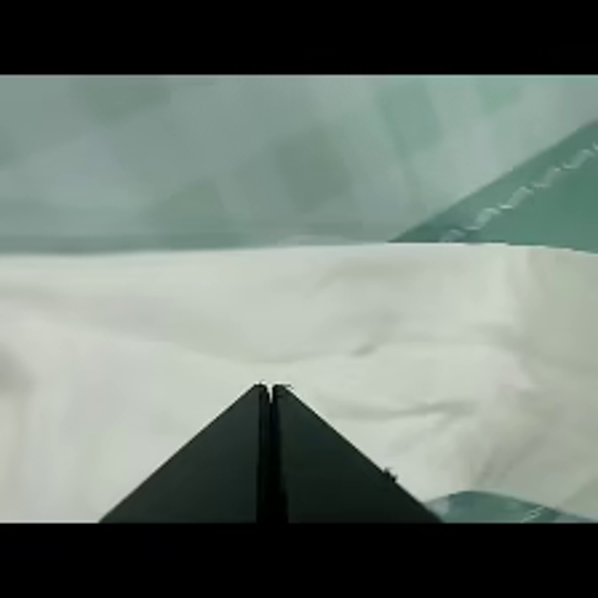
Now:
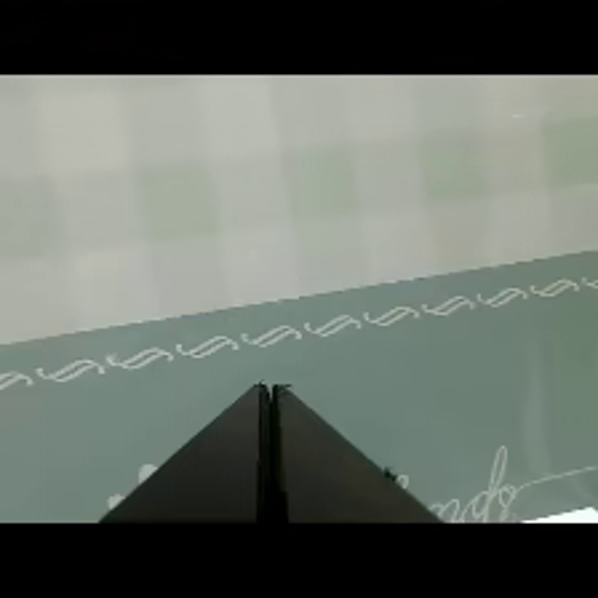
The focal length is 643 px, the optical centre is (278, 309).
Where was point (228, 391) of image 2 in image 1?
out of view
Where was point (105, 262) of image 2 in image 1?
out of view
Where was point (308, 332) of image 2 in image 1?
out of view
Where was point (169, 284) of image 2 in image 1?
out of view
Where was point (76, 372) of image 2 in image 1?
out of view
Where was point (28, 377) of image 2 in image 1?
out of view
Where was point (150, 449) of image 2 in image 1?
out of view
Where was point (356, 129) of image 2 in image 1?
out of view
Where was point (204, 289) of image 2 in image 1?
out of view
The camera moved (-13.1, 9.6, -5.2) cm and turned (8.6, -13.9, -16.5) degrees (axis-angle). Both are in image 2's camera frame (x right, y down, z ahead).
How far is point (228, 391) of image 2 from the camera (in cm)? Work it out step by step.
Match in image 1: out of view, so can't triangulate
Estimated depth: about 34.9 cm
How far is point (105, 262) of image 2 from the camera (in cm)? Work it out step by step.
Match in image 1: out of view, so can't triangulate
Estimated depth: about 33.2 cm
